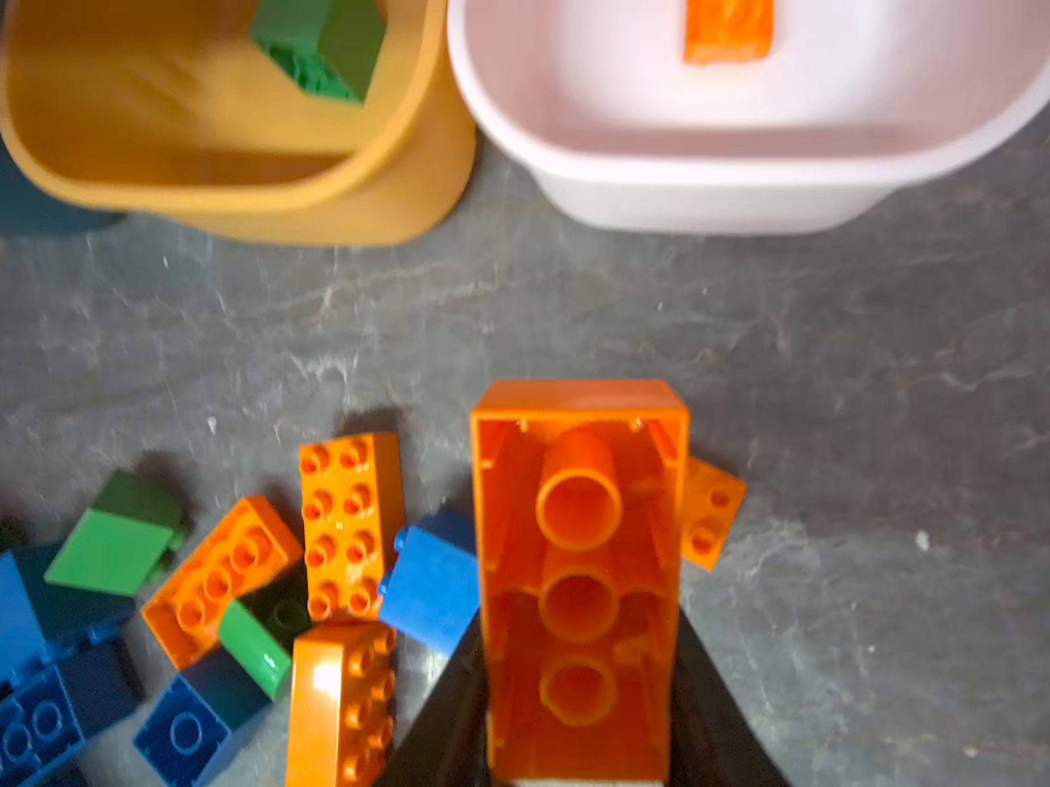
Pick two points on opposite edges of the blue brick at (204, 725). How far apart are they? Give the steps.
True size ≈ 3.5 cm
Opposite edges: (164, 692), (237, 752)
Size in pixels = √((237 - 164)² + (752 - 692)²) = 94 px
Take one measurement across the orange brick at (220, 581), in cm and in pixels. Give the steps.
True size ≈ 6.7 cm
Opposite edges: (160, 644), (280, 519)
Size in pixels = √((280 - 160)² + (644 - 519)²) = 173 px
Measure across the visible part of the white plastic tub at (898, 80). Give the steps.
True size ≈ 14.0 cm
Opposite edges: (472, 111), (1037, 111)
Size in pixels = 1037 - 472 = 565 px
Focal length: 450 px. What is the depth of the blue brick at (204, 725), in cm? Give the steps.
Distance from the camera = focal length · true size / size in pixels = 450 · 3.5 / 94 = 16.8 cm
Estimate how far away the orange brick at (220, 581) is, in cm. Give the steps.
Distance from the camera = focal length · true size / size in pixels = 450 · 6.7 / 173 = 17.4 cm
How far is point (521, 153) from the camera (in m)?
0.124
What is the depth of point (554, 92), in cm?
18.6
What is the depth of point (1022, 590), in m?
0.153
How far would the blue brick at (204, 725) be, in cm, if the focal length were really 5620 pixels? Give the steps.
Distance from the camera = focal length · true size / size in pixels = 5620 · 3.5 / 94 = 209.3 cm
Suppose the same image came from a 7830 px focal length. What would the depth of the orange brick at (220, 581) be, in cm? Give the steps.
Distance from the camera = focal length · true size / size in pixels = 7830 · 6.7 / 173 = 303.2 cm
